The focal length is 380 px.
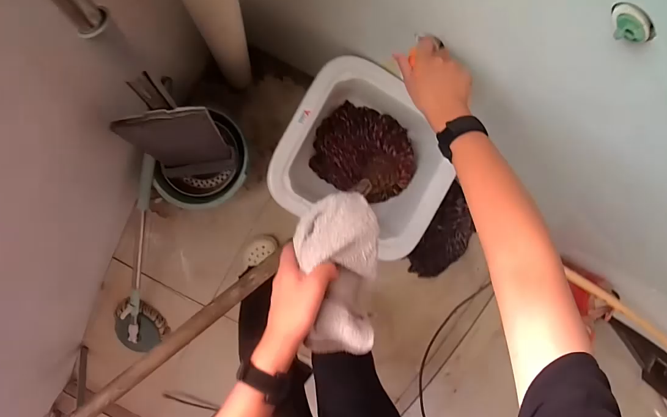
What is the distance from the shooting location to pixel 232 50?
66.6 centimetres

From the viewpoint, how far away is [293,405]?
61.7cm

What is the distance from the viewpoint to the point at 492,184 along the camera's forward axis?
351 mm

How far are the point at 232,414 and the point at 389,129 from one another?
65.9 centimetres

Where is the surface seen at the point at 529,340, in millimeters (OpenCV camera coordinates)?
(163, 96, 262)

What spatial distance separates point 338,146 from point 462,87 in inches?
16.52

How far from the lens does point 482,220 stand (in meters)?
0.361

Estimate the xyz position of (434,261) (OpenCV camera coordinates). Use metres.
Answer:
(0.316, 0.152, 1.134)

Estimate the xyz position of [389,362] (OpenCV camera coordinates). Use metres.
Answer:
(0.208, 0.523, 1.221)

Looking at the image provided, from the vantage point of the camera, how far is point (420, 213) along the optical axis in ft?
2.549

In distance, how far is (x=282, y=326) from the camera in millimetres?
358

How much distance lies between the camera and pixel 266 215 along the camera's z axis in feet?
3.444

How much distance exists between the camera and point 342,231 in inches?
16.37

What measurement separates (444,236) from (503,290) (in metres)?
0.794

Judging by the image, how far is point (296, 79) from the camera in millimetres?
1039
